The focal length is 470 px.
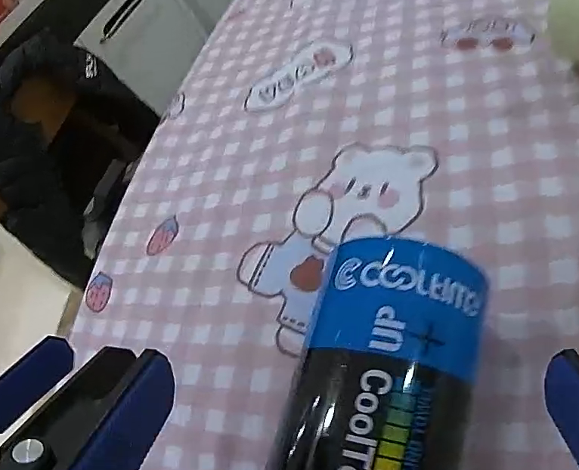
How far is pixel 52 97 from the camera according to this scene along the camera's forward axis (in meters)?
0.927

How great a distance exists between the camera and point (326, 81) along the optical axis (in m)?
0.342

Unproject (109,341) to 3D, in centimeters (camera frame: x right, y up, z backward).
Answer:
(-12.5, -7.2, -30.0)

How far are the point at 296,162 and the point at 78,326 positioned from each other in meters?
0.204

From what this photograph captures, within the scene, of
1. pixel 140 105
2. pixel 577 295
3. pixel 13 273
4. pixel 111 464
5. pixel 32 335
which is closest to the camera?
pixel 111 464

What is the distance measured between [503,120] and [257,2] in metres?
0.370

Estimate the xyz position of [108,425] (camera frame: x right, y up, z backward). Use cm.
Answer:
(-3.9, -3.9, -8.7)

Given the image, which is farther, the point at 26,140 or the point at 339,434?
the point at 26,140

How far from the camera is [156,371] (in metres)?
0.110

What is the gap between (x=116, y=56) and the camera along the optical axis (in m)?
1.222

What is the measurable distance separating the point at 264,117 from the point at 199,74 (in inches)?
5.40

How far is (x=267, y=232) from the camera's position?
284 mm

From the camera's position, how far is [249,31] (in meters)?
0.464

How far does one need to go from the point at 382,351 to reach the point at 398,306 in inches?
0.62

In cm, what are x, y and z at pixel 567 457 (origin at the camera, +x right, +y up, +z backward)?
(10.3, -8.7, -14.2)

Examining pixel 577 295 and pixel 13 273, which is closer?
pixel 577 295

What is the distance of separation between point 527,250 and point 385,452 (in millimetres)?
124

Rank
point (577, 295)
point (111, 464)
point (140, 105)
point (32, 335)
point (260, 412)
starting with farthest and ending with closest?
point (32, 335)
point (140, 105)
point (260, 412)
point (577, 295)
point (111, 464)

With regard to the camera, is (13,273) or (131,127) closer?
(131,127)

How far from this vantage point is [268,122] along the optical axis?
348 millimetres

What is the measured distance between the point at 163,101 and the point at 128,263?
3.861 feet

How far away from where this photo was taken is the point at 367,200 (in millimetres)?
261

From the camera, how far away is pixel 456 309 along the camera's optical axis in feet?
0.478
